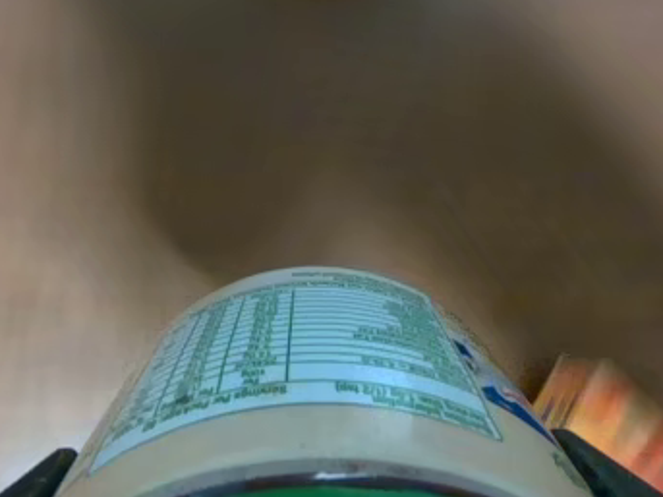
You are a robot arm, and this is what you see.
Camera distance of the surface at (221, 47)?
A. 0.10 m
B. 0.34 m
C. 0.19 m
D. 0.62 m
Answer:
C
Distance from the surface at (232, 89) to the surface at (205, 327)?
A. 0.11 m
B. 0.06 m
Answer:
A
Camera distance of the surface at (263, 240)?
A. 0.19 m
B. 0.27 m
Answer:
A
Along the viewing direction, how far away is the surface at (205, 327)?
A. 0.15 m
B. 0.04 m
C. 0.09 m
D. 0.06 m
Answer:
C
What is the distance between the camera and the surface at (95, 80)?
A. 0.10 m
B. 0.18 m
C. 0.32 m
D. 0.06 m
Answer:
B
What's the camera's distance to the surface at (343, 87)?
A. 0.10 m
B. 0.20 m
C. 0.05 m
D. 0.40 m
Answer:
B
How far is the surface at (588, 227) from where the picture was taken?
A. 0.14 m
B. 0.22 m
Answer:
B
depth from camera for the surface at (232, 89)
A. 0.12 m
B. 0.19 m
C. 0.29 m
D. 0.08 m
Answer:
B
